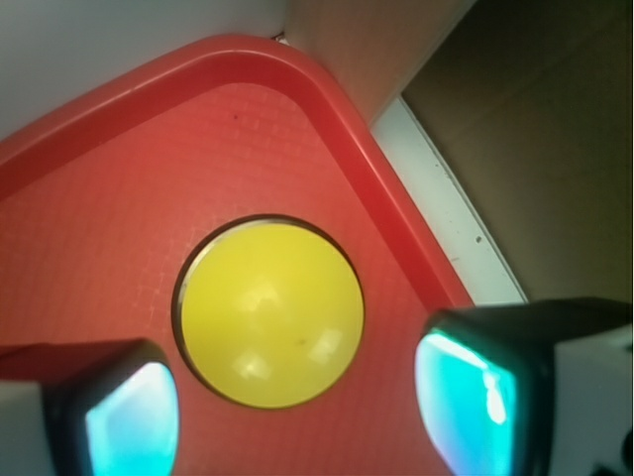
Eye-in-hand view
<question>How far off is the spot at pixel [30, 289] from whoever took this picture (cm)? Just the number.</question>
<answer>14.2</answer>
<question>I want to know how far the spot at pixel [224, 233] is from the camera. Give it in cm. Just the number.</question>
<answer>12.9</answer>
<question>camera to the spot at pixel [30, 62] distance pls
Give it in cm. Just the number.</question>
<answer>11.9</answer>
